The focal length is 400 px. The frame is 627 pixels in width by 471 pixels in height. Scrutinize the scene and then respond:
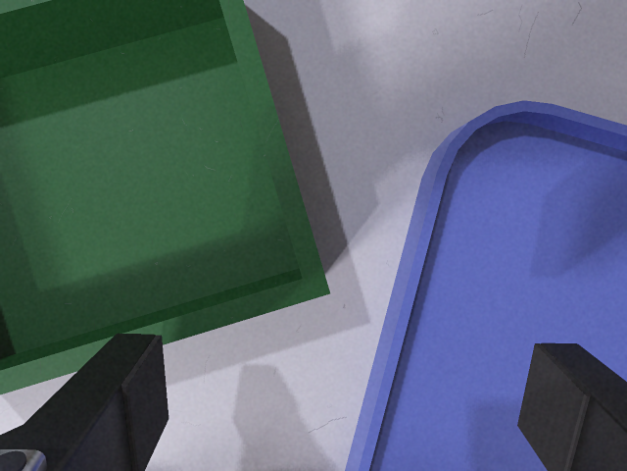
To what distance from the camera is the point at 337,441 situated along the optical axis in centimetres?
13.7

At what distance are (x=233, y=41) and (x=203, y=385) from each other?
10.5 centimetres

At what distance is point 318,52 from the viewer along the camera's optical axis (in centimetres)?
13.4

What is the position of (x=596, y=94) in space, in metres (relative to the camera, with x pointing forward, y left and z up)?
(0.139, -0.097, 0.048)

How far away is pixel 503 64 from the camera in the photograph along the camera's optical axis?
13.7cm

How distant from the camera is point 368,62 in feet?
0.441

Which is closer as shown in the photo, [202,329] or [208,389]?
[202,329]

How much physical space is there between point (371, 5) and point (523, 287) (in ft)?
0.352

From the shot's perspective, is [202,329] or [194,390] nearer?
[202,329]

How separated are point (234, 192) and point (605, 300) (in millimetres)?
130

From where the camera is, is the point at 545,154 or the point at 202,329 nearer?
the point at 202,329

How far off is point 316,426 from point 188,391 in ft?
0.146

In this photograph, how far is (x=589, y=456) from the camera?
73 mm

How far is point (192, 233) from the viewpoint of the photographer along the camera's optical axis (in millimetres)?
130

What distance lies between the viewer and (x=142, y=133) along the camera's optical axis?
5.05 inches

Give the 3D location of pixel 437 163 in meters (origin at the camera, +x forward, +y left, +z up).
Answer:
(0.125, -0.039, 0.022)

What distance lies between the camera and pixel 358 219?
13.5cm
